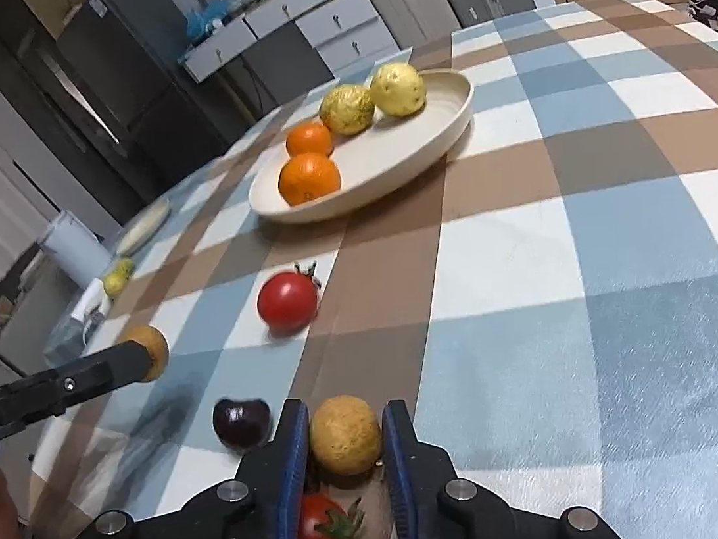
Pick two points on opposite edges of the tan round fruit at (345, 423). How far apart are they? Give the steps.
Actual size: about 2.5 cm
Edges: (345, 395), (345, 475)
Size in the image = 475 - 395 = 80 px
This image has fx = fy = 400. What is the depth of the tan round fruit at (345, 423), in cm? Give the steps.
Distance = focal length * actual size / size in the image = 400 * 2.5 / 80 = 12.5 cm
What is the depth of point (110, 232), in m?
2.87
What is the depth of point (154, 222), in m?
0.93
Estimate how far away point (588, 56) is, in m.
0.25
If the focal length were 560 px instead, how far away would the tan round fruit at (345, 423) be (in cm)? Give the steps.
Distance = focal length * actual size / size in the image = 560 * 2.5 / 80 = 17.5 cm
